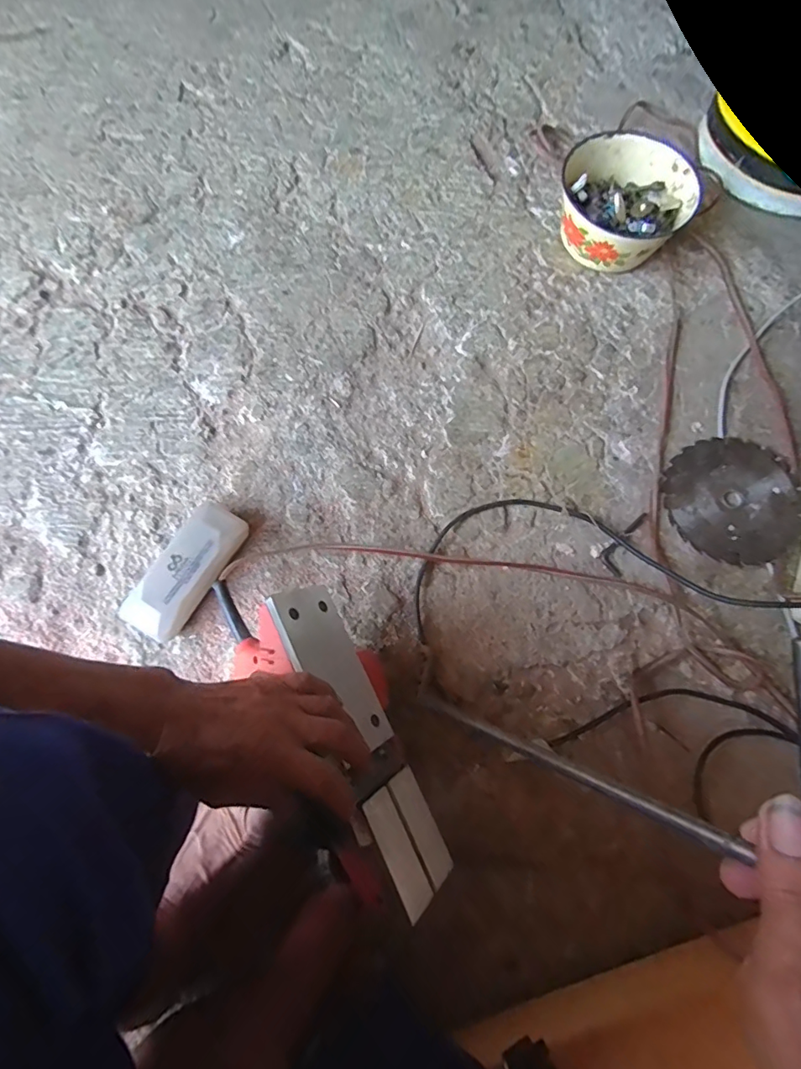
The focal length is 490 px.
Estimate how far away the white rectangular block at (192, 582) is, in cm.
54.6
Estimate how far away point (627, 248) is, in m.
0.655
